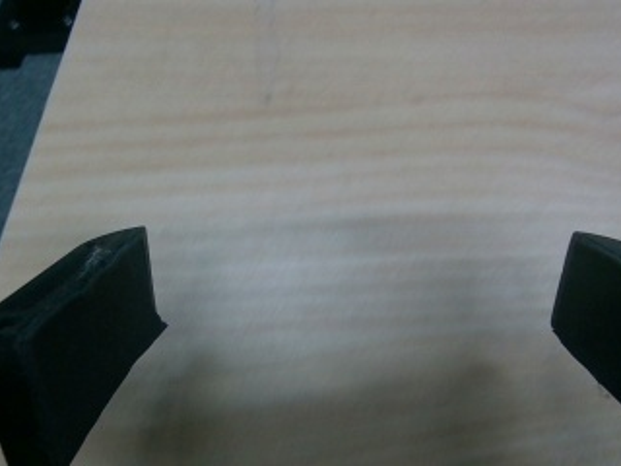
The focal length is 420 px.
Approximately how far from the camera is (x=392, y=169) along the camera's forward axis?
0.140 meters

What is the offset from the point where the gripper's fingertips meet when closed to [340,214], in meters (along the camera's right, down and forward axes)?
(-0.001, -0.013, 0.019)

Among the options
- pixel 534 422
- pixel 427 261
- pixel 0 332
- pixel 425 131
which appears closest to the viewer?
pixel 0 332

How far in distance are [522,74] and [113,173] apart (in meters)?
0.154

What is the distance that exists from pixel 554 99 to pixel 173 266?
0.145 meters

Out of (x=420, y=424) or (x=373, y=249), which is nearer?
(x=420, y=424)

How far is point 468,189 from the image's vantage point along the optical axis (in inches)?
5.34

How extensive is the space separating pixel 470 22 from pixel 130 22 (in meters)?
0.144

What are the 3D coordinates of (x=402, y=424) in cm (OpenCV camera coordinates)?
(2.3, 4.8, 10.5)

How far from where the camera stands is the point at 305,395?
10.8cm

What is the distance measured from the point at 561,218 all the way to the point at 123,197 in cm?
14.0

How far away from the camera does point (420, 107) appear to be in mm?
152

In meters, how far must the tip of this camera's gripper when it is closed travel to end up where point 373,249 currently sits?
0.016

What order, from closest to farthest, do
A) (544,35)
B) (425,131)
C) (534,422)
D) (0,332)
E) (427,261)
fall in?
(0,332) < (534,422) < (427,261) < (425,131) < (544,35)

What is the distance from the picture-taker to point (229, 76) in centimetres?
16.2

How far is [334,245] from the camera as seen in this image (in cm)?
12.8

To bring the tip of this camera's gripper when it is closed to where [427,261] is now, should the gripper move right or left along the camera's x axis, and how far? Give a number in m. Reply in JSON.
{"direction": "right", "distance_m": 0.024}

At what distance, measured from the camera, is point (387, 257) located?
0.126 metres

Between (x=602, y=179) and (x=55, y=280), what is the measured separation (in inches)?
6.10

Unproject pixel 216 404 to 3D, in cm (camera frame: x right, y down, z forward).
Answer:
(-2.4, 4.4, 10.8)

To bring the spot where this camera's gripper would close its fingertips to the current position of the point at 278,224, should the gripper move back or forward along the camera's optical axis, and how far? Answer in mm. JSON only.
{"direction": "forward", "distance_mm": 18}

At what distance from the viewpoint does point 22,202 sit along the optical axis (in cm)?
13.8

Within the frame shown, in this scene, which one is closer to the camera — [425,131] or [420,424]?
[420,424]

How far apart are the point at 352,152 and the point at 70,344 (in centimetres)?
10.4

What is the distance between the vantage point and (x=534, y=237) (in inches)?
5.00

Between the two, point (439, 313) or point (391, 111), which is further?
point (391, 111)

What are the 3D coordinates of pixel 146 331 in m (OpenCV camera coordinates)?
(-0.035, 0.021, 0.089)
